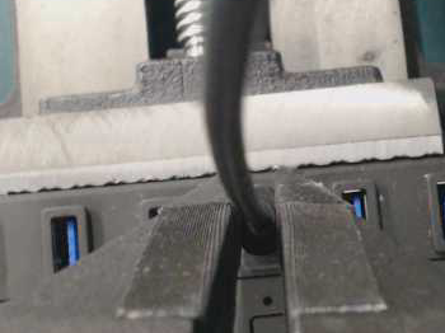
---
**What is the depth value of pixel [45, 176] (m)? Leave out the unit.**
0.184

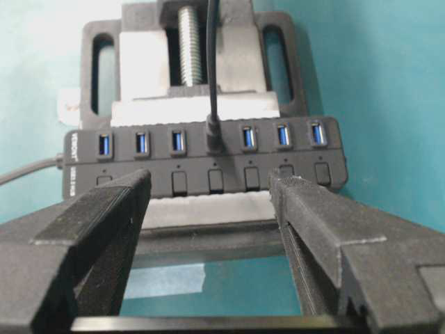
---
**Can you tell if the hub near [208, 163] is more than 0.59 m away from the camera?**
no

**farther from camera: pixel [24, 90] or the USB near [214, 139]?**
pixel [24, 90]

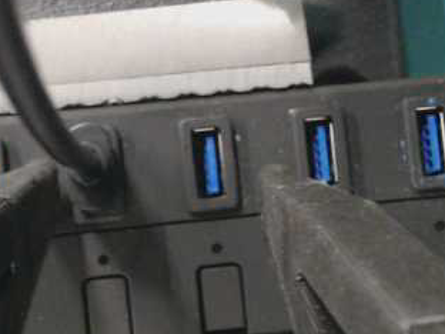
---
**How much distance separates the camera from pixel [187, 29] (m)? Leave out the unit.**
0.172

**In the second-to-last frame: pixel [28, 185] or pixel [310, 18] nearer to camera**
pixel [28, 185]

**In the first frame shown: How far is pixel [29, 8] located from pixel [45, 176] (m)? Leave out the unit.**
0.053

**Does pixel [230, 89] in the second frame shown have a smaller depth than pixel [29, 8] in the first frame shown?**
no

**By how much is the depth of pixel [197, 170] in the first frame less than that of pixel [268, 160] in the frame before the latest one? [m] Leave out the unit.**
0.079

